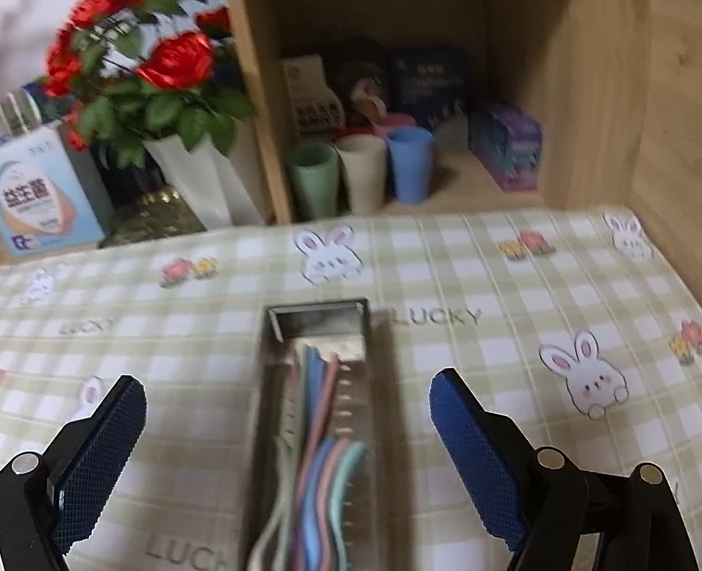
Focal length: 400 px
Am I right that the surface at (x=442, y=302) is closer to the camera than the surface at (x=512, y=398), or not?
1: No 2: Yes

1

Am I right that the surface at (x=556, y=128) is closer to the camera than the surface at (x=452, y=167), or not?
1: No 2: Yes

2

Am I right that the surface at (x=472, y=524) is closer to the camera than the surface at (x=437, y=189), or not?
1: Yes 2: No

1

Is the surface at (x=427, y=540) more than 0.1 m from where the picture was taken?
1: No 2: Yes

2

